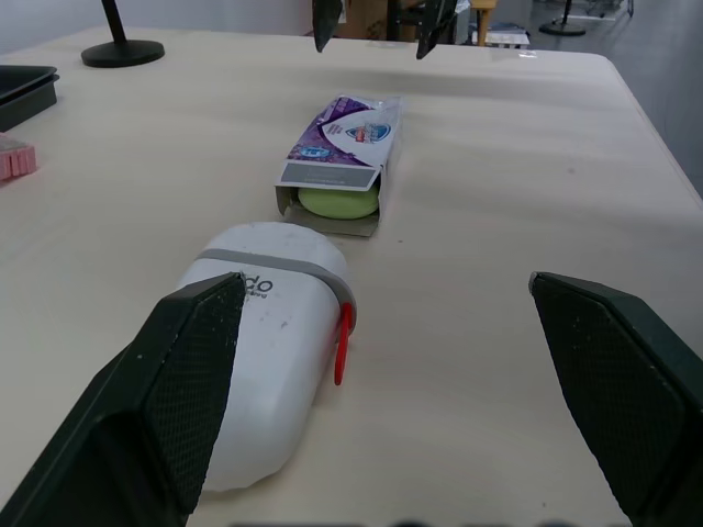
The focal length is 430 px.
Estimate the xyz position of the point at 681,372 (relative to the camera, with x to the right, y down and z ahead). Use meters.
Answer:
(0.046, 0.016, 0.061)

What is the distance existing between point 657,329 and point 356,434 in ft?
0.378

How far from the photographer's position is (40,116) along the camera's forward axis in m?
0.420

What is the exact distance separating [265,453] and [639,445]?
0.343 feet

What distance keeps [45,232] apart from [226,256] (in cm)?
16.1

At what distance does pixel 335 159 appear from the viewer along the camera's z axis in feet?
0.865

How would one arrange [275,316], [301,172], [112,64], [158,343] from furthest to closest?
[112,64], [301,172], [275,316], [158,343]

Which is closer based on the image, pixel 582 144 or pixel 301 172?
pixel 301 172

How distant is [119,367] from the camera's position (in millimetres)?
62

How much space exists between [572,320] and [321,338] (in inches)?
3.85

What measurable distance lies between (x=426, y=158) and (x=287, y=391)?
250 millimetres

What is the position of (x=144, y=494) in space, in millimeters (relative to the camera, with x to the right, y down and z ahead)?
(-30, 33, 61)

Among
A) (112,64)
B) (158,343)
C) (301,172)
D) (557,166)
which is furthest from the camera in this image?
(112,64)

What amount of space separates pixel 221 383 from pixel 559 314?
0.232ft

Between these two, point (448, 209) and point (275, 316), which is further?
point (448, 209)

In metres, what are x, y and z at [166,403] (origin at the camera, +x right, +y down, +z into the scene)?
(-0.027, 0.021, 0.063)

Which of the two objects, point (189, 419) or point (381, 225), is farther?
point (381, 225)

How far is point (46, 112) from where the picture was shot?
427 mm

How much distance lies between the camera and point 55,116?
420 millimetres

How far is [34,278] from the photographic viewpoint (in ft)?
0.750

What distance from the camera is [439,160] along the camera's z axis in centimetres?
34.1

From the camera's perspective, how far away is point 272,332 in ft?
0.504

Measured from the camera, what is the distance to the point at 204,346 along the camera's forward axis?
0.076 meters
